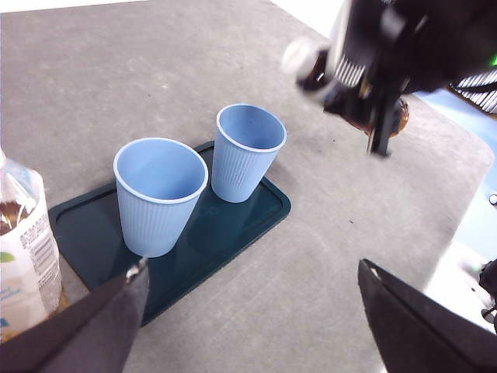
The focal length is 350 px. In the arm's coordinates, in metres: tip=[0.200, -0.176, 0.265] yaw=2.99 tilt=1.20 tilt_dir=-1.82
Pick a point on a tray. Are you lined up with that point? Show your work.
Tray: pixel (264, 209)
Spot straight below the gripper: below the image
Offset right in the image ≈ 0.069 m
Offset up in the image ≈ 0.261 m
Image right, in the arm's axes = (cos(yaw), sin(yaw)) = (cos(2.99), sin(2.99)) = (-0.989, 0.151)
Image up, in the arm's axes = (-sin(yaw), cos(yaw)) = (-0.151, -0.989)
Move = offset right × image right + offset up × image up = 0.069 × (-0.989, 0.151) + 0.261 × (-0.151, -0.989) = (-0.108, -0.248) m
Target = tip + move = (0.200, -0.176) + (-0.108, -0.248) = (0.092, -0.424) m
Distance to move = √((-0.108)² + (-0.248)²) = 0.270 m
Lined up (within 0.02 m)? 0.270 ≥ 0.02, so no
